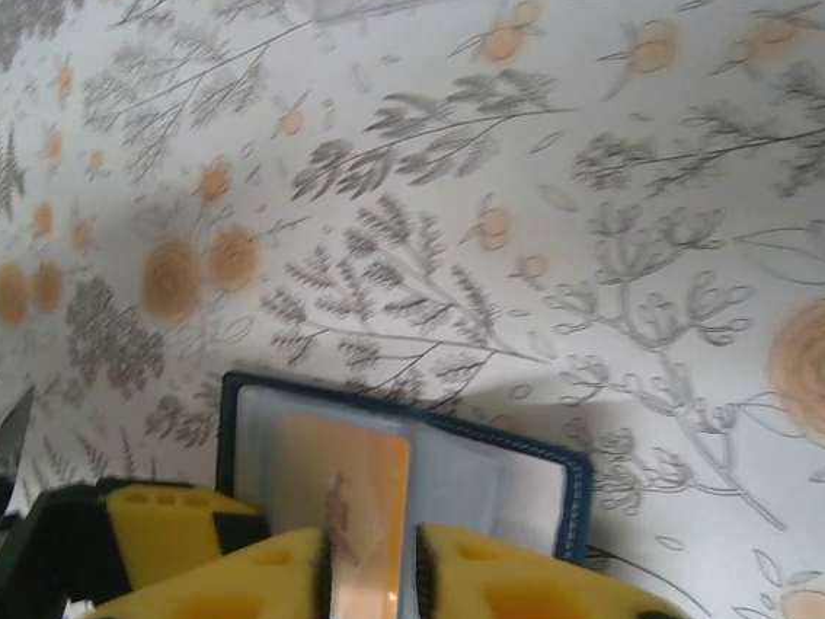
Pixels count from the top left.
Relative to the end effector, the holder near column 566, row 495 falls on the right.
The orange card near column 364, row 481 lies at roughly 0.202 m from the camera.
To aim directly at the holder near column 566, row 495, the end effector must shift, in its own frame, down.
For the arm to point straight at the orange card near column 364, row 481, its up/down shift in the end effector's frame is 0.061 m down.
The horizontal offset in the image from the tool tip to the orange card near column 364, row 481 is 0.002 m left.
